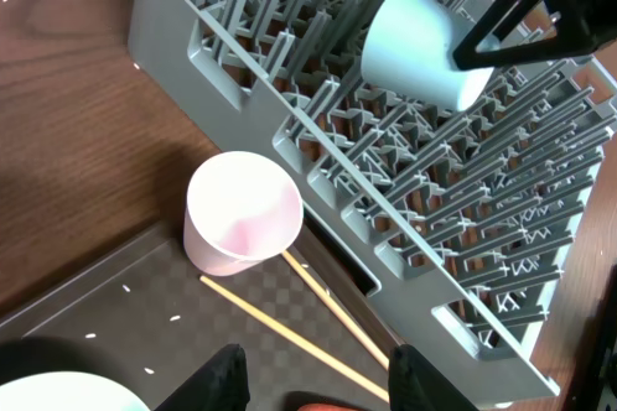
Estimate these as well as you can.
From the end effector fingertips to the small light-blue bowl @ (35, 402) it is 20.8 cm.
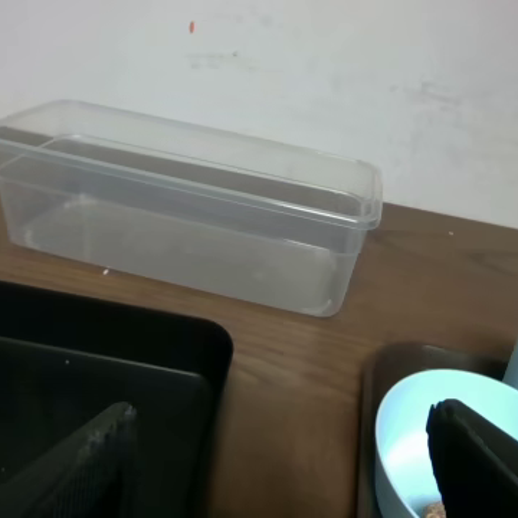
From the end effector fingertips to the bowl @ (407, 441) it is 21.4 cm.
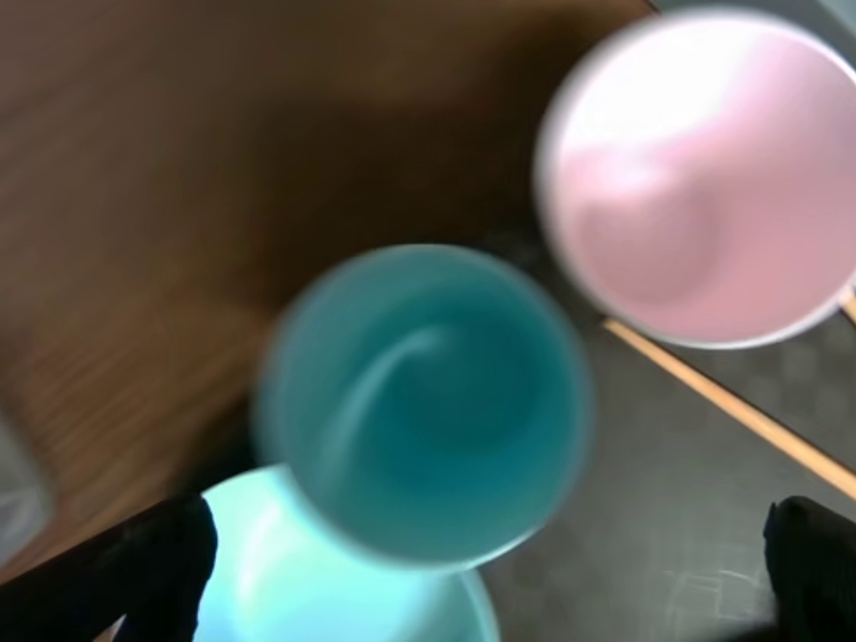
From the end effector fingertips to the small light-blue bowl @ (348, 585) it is 14.7 cm.
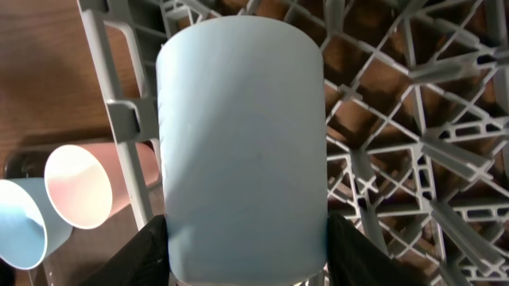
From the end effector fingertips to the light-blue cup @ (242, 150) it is 3.8 cm.
